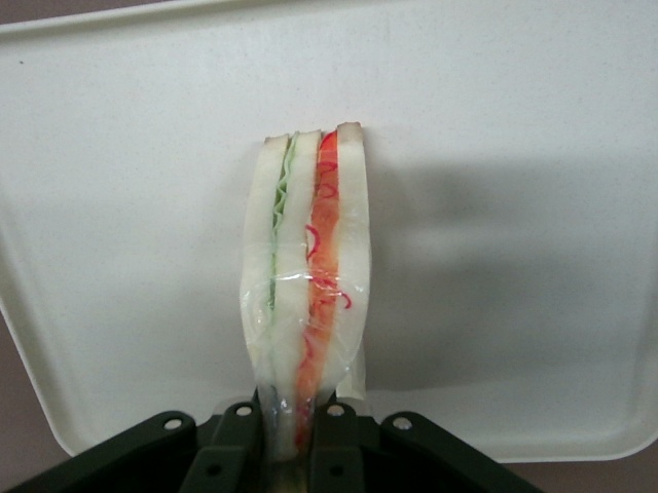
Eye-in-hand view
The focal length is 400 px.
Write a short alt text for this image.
A plastic-wrapped sandwich at the jaws of a black gripper, above an off-white tray.

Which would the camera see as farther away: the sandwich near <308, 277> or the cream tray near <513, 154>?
cream tray

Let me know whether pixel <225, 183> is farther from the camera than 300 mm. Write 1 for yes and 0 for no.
0

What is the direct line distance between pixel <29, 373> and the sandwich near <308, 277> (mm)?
228

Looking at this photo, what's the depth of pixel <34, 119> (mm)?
204

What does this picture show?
A black gripper is at a sandwich in clear plastic wrap, with green and orange-red layers between white bread, over a pale tray.

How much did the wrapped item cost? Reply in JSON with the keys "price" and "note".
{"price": null, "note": "The price can't be told from the photo."}

